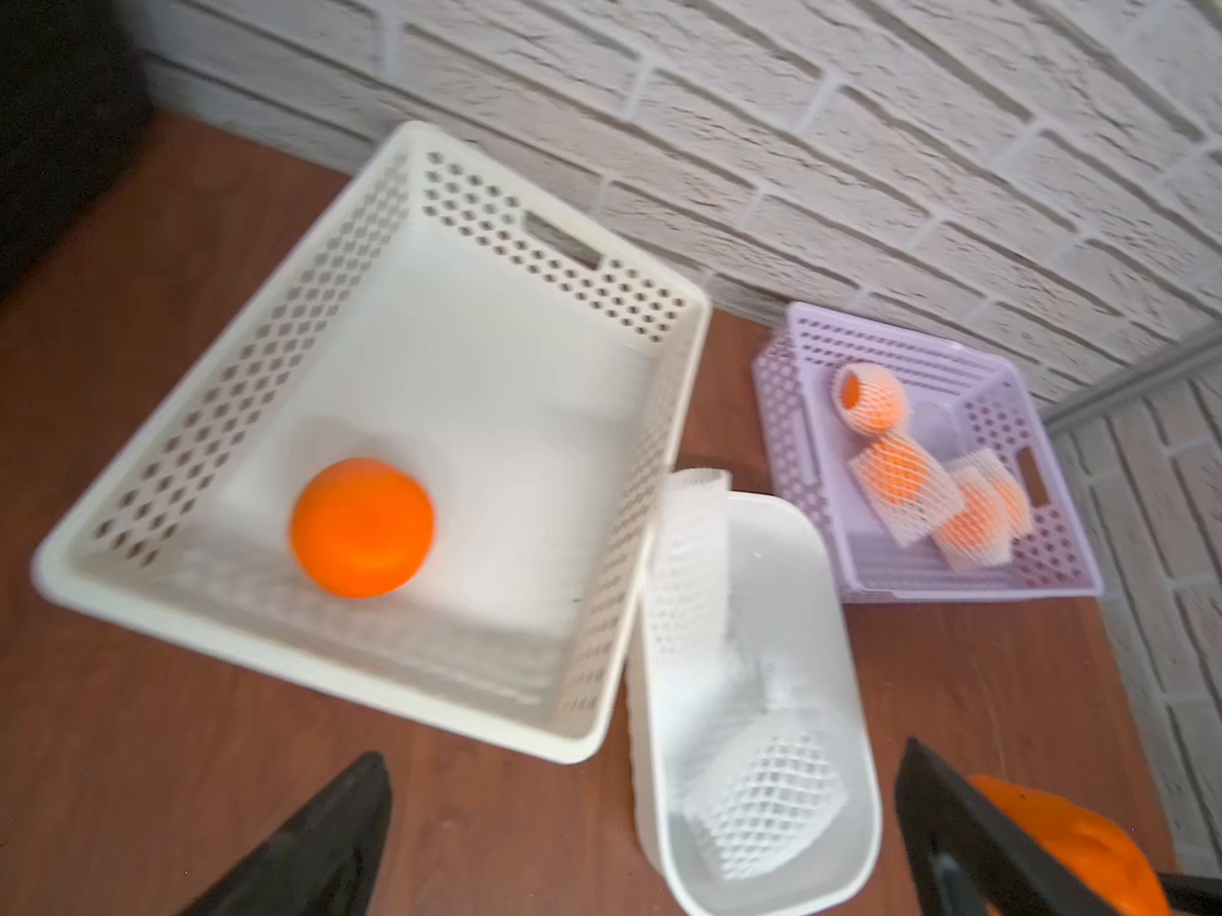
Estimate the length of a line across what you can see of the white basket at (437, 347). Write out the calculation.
Physical size ~ 35.7 cm
Opposite edges: (306, 685), (481, 154)
Size in pixels = sqrt((481 - 306)**2 + (685 - 154)**2) = 559 px
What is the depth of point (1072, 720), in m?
0.54
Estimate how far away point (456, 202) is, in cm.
41.7
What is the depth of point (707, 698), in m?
0.39
